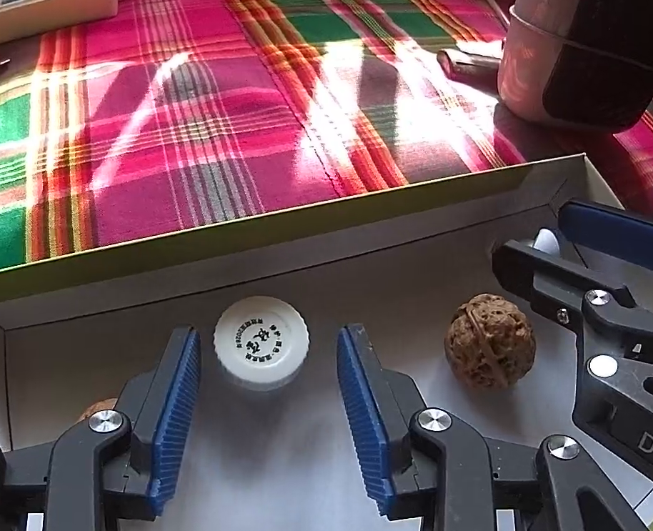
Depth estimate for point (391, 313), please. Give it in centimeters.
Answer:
About 15.1 centimeters from the camera.
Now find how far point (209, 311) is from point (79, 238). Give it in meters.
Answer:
It comes to 0.059 meters.
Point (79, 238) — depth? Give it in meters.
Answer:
That's 0.145 meters.
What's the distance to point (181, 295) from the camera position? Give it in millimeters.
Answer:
The depth is 139 millimeters.
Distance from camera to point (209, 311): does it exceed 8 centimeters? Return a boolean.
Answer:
true
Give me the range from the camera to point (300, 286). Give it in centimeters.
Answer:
Around 15.0 centimeters.
